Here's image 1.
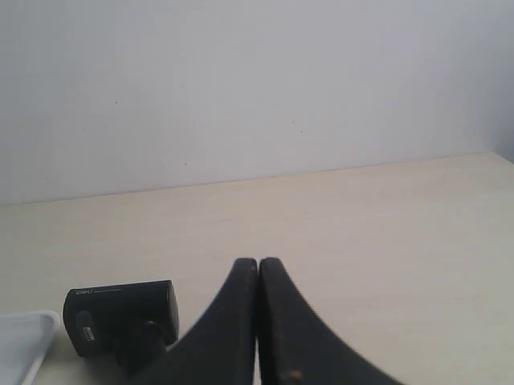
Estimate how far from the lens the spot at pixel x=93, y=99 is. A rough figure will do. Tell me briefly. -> 619 mm from the camera.
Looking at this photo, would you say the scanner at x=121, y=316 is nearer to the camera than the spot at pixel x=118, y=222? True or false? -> true
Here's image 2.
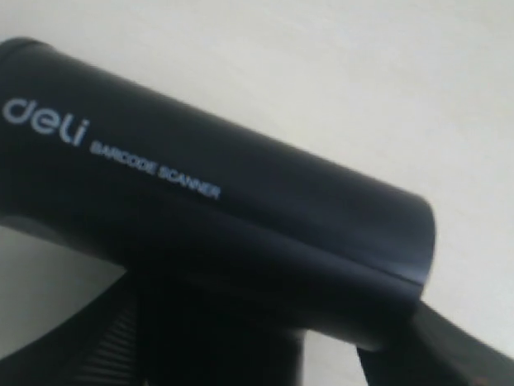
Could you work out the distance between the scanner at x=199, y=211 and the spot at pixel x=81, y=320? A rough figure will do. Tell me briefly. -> Around 34 mm, point to point.
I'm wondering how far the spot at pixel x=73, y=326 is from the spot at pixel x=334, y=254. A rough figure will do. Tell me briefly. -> Looks like 53 mm.
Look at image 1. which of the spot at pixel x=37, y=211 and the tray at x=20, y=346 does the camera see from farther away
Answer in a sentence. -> The spot at pixel x=37, y=211 lies farther out.
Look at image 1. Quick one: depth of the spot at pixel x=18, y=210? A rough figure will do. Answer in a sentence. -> Its depth is about 688 mm.
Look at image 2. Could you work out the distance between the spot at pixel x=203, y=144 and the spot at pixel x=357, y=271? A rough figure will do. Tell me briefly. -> Somewhere around 40 mm.
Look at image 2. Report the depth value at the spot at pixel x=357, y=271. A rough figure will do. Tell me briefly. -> Around 82 mm.
